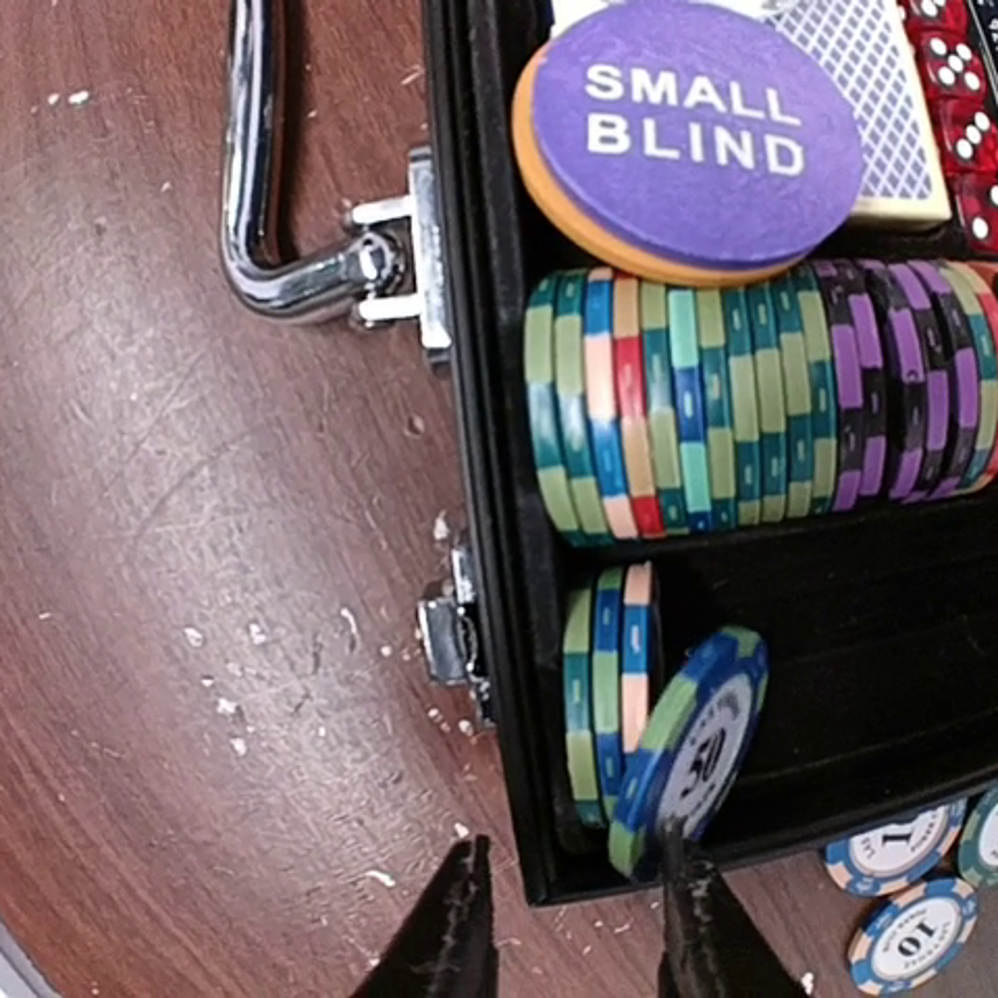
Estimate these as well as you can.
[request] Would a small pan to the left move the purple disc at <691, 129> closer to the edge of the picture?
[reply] yes
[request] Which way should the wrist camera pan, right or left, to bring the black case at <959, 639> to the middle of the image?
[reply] right
